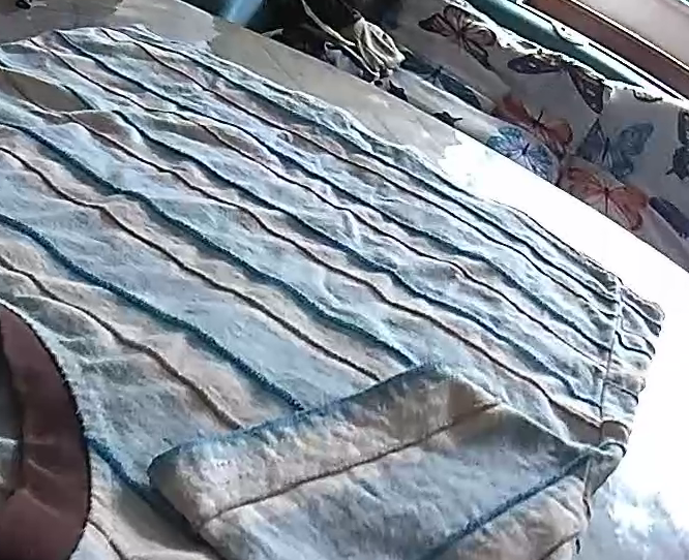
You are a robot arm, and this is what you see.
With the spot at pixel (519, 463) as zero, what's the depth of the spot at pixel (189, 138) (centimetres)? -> 16.2 centimeters
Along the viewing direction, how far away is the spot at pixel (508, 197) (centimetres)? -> 54.6 centimeters
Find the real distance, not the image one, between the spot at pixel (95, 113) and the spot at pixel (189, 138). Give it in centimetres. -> 5.4 centimeters
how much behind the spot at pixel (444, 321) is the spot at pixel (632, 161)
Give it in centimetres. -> 148.4 centimeters
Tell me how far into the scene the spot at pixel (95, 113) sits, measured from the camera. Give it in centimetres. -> 39.5 centimeters
